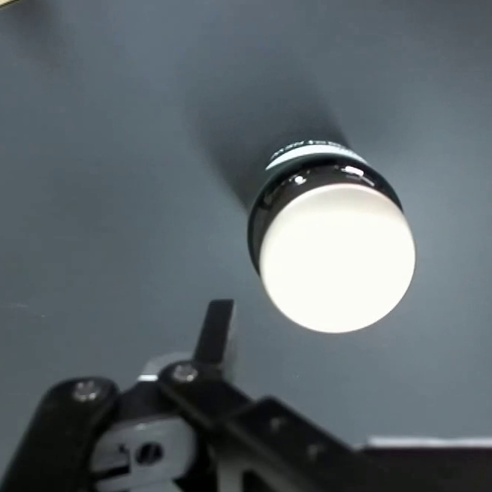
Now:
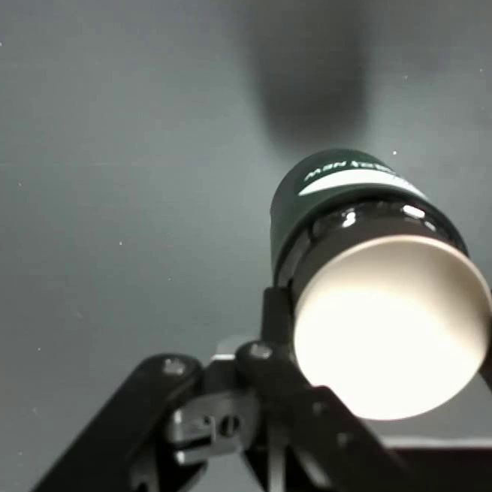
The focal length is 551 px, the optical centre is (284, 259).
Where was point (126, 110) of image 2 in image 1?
[333, 404]
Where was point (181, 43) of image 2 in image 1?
[373, 340]
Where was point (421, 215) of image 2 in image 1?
moved
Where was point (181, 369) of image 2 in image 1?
on the gripper
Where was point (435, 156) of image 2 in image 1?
out of view
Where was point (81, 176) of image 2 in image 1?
hidden
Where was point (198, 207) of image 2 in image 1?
hidden
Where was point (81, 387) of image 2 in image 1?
out of view
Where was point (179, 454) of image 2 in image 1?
on the gripper
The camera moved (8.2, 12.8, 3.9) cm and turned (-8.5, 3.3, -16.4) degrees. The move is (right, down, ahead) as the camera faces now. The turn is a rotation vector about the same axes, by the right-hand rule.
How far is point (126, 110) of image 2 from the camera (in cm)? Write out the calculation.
Match in image 1: (333, 404)
Lens distortion: small
With the camera's turn undone = (333, 404) rotated by (8.5, -3.3, 16.4) degrees = (270, 323)
Shift in y = 323 - 110 = 213 px
Pixels from centre = 323 - 259 = 64 px
Depth = (focal length * move down - pixels from centre * move ahead) / shift = (551 * 12.8 - 64 * 3.9) / 213 = (7052.8 - 249.6) / 213 = 6803.2 / 213 = 31.9 cm
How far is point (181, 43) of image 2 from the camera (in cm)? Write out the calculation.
Match in image 1: (373, 340)
Lens distortion: small
With the camera's turn undone = (373, 340) rotated by (8.5, -3.3, 16.4) degrees = (326, 275)
Shift in y = 275 - 43 = 232 px
Pixels from centre = 275 - 259 = 16 px
Depth = (focal length * move down - pixels from centre * move ahead) / shift = (551 * 12.8 - 16 * 3.9) / 232 = (7052.8 - 62.4) / 232 = 6990.4 / 232 = 30.1 cm
